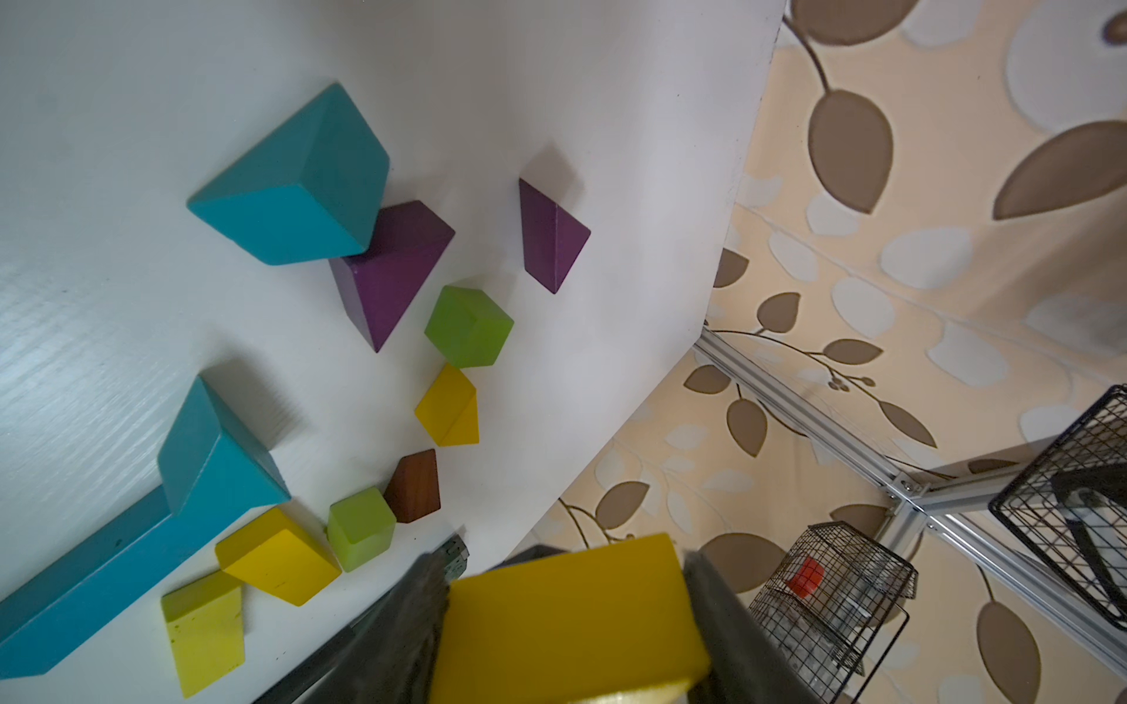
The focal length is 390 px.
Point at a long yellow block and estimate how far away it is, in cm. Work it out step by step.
Position in the image: (577, 626)
Endpoints: (435, 667), (691, 612)
Apparent size = √((691 − 435)² + (667 − 612)²) = 262 px
Physical size ≈ 5.2 cm
Depth = focal length × physical size ÷ apparent size = 390 × 5.2 ÷ 262 = 7.7 cm
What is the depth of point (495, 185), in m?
0.194
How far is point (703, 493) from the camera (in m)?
0.686
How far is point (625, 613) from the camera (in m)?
0.080
